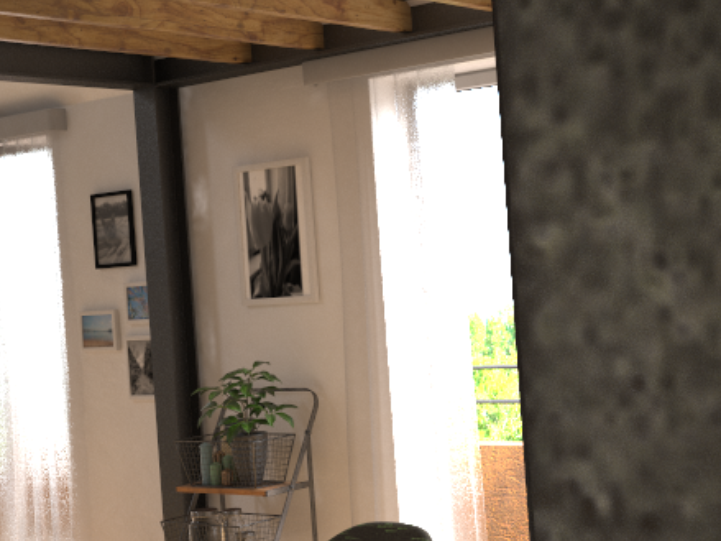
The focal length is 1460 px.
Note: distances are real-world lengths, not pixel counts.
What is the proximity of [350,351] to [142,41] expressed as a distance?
54.8 inches

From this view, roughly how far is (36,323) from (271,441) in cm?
152

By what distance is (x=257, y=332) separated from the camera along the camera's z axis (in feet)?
19.8

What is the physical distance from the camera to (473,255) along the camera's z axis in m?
5.59

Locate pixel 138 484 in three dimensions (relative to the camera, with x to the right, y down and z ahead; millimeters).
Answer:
(-975, 945, 6560)

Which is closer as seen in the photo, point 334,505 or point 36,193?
point 334,505

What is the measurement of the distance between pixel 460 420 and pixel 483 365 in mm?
319

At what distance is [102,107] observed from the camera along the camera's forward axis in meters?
6.61

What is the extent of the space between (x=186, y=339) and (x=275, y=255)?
2.02 ft

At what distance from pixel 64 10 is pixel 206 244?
1723mm

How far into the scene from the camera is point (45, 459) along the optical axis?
6915 millimetres

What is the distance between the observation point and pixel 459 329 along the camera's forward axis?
5.35 meters

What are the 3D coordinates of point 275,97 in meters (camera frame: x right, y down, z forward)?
(-0.34, -0.70, 5.92)

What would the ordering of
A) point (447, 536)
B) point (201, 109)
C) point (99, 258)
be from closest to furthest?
point (447, 536) → point (201, 109) → point (99, 258)

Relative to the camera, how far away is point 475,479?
5277 millimetres

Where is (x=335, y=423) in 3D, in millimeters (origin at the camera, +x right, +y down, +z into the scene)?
(-95, 603, 5780)

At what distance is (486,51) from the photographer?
511 cm

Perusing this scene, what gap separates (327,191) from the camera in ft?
18.9

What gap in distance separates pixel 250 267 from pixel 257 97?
691 millimetres

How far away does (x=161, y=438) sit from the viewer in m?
6.19

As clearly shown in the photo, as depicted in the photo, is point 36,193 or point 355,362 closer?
point 355,362

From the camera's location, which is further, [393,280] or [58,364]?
[58,364]

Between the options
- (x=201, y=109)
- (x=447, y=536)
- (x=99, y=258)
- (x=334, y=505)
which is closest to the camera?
(x=447, y=536)
